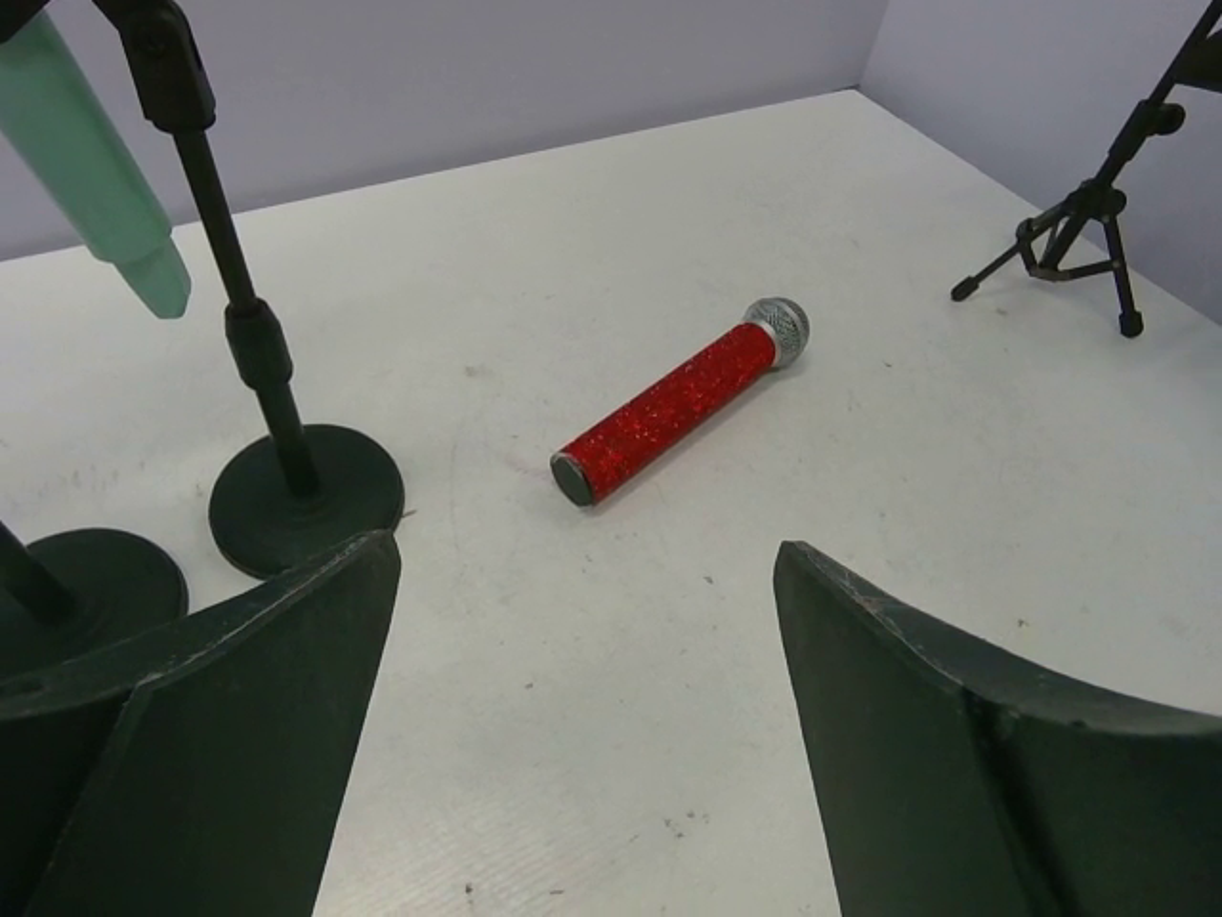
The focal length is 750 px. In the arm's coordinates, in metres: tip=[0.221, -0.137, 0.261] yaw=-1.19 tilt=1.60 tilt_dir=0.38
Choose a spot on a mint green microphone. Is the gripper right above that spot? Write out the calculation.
Mint green microphone: at (58, 125)
Going straight down, the gripper lands at: (539, 866)
Error right in the image ≈ -0.183 m
Error up in the image ≈ 0.164 m
Image right, in the arm's axes = (cos(yaw), sin(yaw)) = (cos(-1.19), sin(-1.19)) = (0.372, -0.928)
Image up, in the arm's axes = (-sin(yaw), cos(yaw)) = (0.928, 0.372)
Move = error right × image right + error up × image up = -0.183 × (0.372, -0.928) + 0.164 × (0.928, 0.372) = (0.084, 0.231) m
Target = tip + move = (0.221, -0.137) + (0.084, 0.231) = (0.305, 0.094) m
Length of the move = √(0.084² + 0.231²) = 0.246 m
Lined up (within 0.02 m)? 0.246 ≥ 0.02, so no
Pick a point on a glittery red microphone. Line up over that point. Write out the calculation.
Glittery red microphone: at (625, 440)
Going straight down, the gripper lands at: (539, 866)
Error right in the image ≈ 0.035 m
Error up in the image ≈ 0.232 m
Image right, in the arm's axes = (cos(yaw), sin(yaw)) = (cos(-1.19), sin(-1.19)) = (0.372, -0.928)
Image up, in the arm's axes = (-sin(yaw), cos(yaw)) = (0.928, 0.372)
Move = error right × image right + error up × image up = 0.035 × (0.372, -0.928) + 0.232 × (0.928, 0.372) = (0.228, 0.054) m
Target = tip + move = (0.221, -0.137) + (0.228, 0.054) = (0.449, -0.083) m
Length of the move = √(0.228² + 0.054²) = 0.234 m
Already lined up (within 0.02 m)? 0.234 ≥ 0.02, so no
